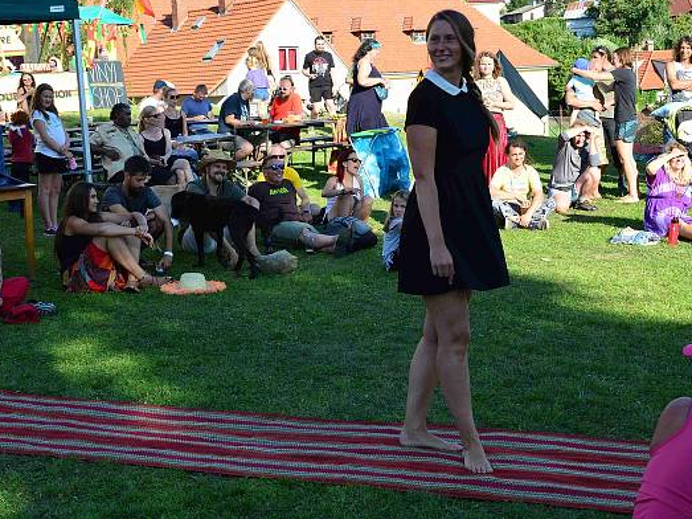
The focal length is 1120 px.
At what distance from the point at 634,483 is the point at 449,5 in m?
57.6

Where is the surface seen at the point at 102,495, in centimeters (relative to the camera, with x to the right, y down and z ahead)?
(-100, 97, 456)

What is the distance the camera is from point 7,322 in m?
7.70

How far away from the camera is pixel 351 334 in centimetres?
728

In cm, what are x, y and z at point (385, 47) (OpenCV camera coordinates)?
(202, -1081, 5668)

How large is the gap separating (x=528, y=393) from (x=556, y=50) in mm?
72211

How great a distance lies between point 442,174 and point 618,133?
889 centimetres

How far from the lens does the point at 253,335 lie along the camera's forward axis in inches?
287

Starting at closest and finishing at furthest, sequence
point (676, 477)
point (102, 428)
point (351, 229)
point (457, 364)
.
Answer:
point (676, 477)
point (457, 364)
point (102, 428)
point (351, 229)

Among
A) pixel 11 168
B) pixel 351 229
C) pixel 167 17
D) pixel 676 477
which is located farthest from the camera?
pixel 167 17

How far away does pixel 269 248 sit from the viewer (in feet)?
33.7

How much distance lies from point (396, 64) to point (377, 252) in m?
47.3

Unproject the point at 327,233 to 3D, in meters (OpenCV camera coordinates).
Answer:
(-0.17, -0.24, 10.44)

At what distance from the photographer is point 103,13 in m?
24.9

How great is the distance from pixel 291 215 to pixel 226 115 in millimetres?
6096

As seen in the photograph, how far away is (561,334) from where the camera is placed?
719cm

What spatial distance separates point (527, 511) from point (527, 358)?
7.61 feet

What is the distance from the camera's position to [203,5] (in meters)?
55.7

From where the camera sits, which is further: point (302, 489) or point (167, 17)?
point (167, 17)

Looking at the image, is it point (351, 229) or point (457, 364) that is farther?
point (351, 229)

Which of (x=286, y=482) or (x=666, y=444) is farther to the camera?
(x=286, y=482)

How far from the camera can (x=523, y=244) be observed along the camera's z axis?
418 inches

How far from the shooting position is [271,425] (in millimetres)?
5470
